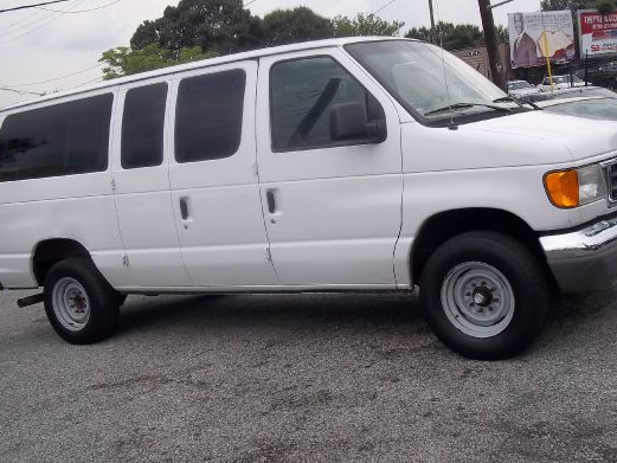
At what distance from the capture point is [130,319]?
305 inches

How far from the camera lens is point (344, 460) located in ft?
12.4

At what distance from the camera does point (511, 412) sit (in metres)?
4.01

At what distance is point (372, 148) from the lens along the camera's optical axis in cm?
490

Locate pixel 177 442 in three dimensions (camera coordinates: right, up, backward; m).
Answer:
(-0.76, -1.21, -4.30)

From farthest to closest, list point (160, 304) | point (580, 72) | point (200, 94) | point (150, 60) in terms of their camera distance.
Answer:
1. point (580, 72)
2. point (150, 60)
3. point (160, 304)
4. point (200, 94)

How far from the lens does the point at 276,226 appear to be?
5.38m

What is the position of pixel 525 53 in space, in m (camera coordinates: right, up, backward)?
(13.99, 11.47, -47.74)

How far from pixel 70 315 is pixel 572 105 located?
18.5ft

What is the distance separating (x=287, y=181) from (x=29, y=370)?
289 centimetres

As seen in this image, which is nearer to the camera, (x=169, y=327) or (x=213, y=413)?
(x=213, y=413)

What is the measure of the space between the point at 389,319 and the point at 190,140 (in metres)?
2.15

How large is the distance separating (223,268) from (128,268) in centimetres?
104

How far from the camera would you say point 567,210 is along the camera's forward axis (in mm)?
4340

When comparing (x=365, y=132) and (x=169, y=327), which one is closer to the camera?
(x=365, y=132)

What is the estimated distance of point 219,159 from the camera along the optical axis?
5581 millimetres

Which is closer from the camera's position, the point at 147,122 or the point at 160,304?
the point at 147,122

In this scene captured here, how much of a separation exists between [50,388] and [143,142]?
2.06 m

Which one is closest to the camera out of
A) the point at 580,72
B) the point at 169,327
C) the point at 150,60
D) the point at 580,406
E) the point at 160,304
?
the point at 580,406

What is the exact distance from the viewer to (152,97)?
6079 mm

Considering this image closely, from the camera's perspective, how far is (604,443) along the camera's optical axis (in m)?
3.56

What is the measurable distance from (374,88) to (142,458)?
8.93ft

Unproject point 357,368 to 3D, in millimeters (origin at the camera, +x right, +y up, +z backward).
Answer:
(328, -929, -5037)
